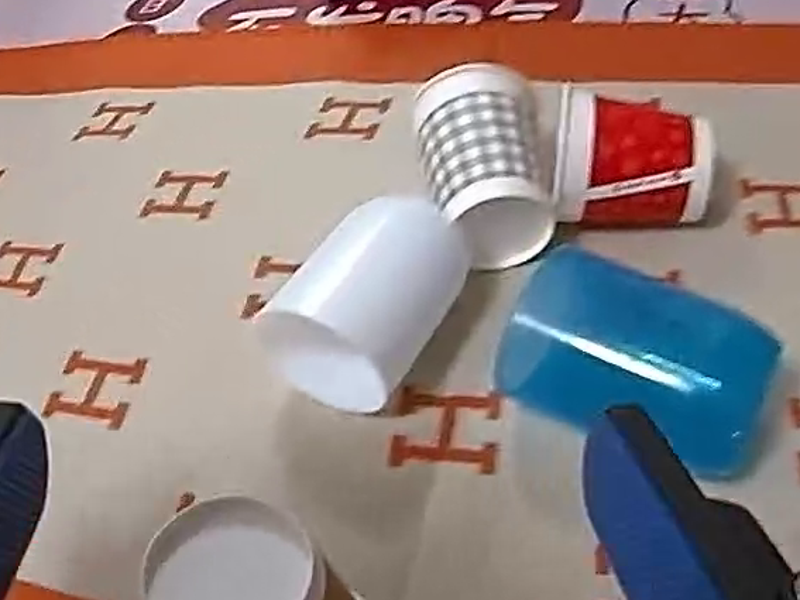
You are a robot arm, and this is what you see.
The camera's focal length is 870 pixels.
If the photo is flipped horizontally, on which side of the white cup at <354, 316> would the blue cup at <597, 335> appear: left or right?
left
Suppose an object were set at the exact midpoint of the blue cup at <597, 335> and the white cup at <354, 316>. Would it show up left of the blue cup at <597, 335> in the image?
yes
